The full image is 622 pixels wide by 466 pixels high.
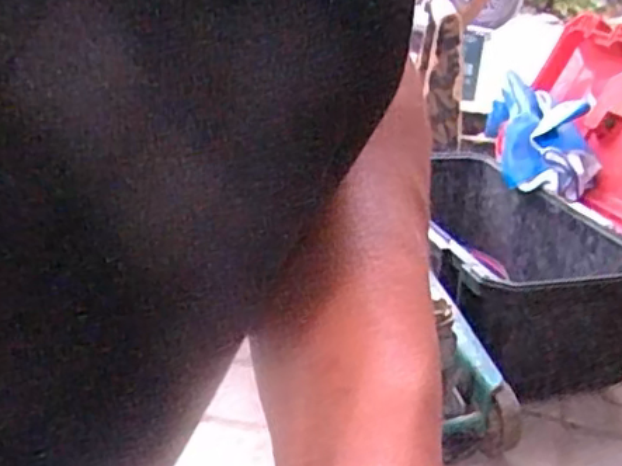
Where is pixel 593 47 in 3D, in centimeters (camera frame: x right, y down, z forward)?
(34.2, -22.5, 95.0)

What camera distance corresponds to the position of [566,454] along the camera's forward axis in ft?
2.11

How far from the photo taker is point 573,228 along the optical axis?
0.82 metres

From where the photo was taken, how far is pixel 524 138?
90.4 cm

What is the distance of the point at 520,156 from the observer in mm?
906

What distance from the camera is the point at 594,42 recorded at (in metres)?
0.94

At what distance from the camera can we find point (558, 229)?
2.754ft

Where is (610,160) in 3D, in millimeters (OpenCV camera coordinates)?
(334, -82, 863)

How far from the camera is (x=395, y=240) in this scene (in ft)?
0.89

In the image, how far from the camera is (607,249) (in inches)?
30.16

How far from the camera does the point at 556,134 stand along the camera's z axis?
87.4cm
